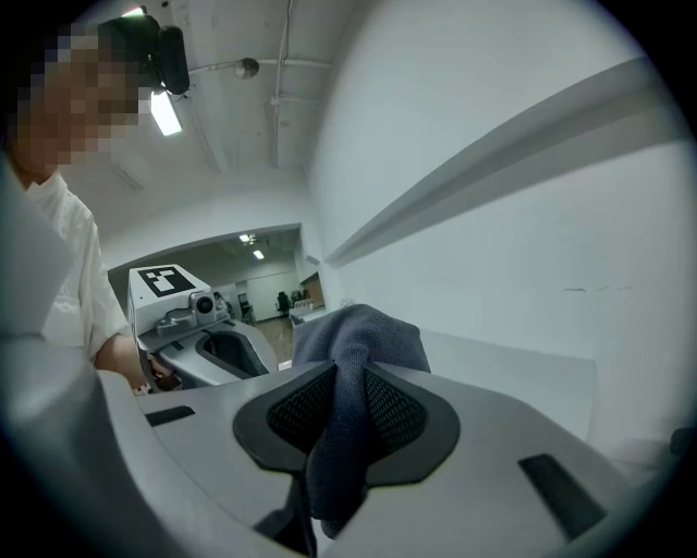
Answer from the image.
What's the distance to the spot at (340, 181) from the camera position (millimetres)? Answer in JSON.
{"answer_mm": 1285}
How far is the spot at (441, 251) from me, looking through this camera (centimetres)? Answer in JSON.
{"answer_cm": 75.6}
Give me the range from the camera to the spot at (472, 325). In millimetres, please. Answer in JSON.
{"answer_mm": 661}
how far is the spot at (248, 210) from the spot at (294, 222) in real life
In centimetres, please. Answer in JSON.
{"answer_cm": 70.0}
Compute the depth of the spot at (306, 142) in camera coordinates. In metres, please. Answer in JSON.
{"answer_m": 1.882}
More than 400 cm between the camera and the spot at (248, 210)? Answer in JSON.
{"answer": false}
